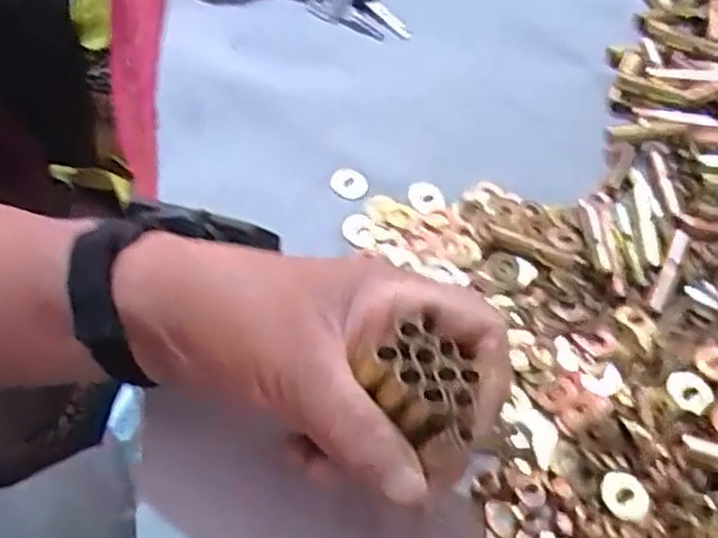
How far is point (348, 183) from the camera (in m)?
0.397
